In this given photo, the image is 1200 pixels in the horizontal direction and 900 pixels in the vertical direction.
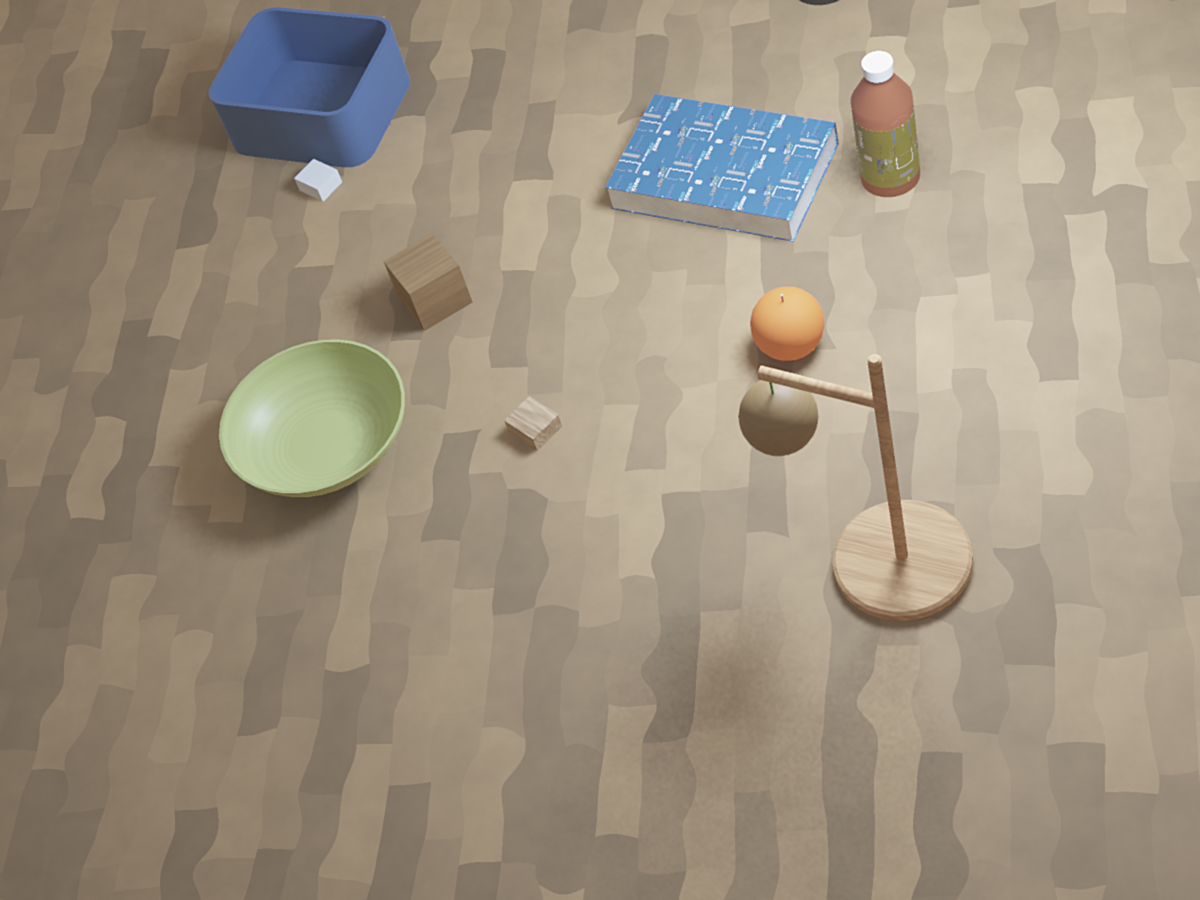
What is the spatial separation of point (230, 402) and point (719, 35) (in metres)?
0.711

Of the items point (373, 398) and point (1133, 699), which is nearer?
point (1133, 699)

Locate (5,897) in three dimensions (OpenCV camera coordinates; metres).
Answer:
(-0.536, 0.403, 1.879)

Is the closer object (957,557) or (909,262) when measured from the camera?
(957,557)

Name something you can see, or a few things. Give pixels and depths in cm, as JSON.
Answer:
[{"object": "block", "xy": [318, 180], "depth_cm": 232.7}, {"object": "bin", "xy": [313, 80], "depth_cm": 245.5}]

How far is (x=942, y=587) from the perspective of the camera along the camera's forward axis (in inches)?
73.48

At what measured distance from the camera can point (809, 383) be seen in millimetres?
1729

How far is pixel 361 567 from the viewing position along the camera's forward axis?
2022 mm

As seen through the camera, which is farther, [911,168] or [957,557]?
[911,168]

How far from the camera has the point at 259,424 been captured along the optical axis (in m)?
2.133

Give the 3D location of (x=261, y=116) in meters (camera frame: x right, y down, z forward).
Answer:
(-0.379, -0.373, 2.334)

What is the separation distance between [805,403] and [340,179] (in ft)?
2.580

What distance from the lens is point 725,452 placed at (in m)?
2.020

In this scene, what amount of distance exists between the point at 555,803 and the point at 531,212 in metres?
0.715

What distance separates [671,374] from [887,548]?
315 millimetres

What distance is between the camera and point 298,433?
2.134 meters

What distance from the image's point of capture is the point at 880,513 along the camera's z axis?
6.320 feet

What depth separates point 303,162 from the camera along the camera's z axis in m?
2.378
